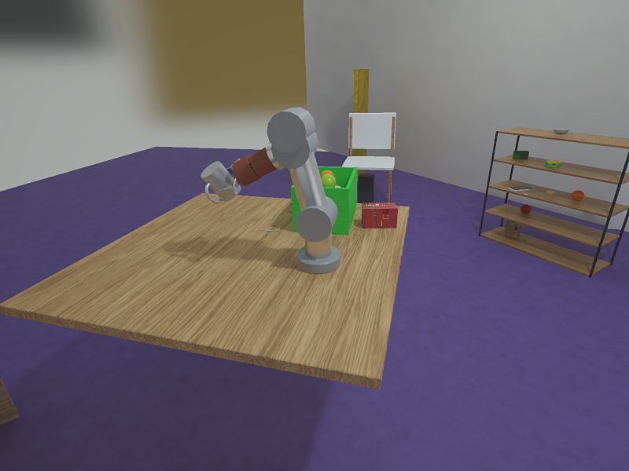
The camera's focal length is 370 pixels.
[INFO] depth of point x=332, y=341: 31.1 inches
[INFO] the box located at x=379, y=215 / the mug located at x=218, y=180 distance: 23.0 inches
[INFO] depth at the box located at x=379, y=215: 52.1 inches
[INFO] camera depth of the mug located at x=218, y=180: 41.1 inches
